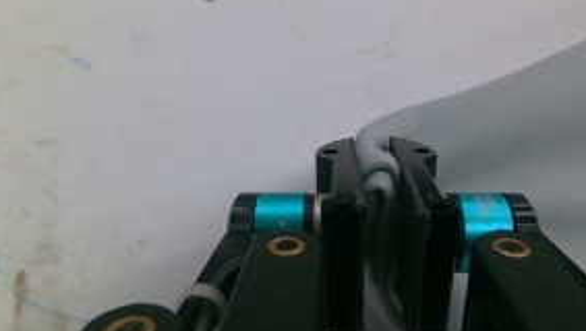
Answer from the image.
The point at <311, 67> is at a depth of 17 cm.
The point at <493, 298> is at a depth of 6 cm.
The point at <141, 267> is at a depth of 11 cm.
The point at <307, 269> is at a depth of 7 cm.
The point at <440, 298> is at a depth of 8 cm.
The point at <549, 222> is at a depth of 13 cm.
